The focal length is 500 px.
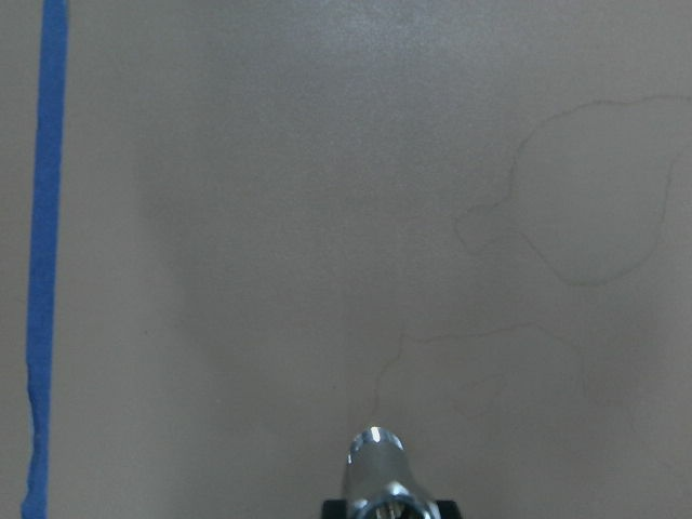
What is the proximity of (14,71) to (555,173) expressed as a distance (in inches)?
8.16

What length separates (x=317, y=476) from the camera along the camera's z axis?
192mm

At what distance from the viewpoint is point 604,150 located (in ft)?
0.626

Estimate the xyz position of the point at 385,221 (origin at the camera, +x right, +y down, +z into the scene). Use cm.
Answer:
(1.5, -1.4, 19.0)

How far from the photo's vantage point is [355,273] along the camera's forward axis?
0.190 metres

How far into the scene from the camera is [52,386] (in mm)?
190

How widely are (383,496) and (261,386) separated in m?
0.065

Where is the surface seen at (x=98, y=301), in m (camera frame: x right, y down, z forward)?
(-0.094, 0.016, 0.189)

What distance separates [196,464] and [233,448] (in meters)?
0.015

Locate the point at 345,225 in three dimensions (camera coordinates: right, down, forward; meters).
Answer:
(0.000, -0.012, 0.190)

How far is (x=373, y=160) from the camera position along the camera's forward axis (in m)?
0.189

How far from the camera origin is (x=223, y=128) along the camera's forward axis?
7.39 inches

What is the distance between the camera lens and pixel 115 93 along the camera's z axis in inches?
7.34

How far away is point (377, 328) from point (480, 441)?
60 mm

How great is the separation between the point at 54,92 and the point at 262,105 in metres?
0.078

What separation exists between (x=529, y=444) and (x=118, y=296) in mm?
168

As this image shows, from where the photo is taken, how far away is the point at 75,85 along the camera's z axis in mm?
186

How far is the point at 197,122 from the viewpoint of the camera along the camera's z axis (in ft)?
0.615
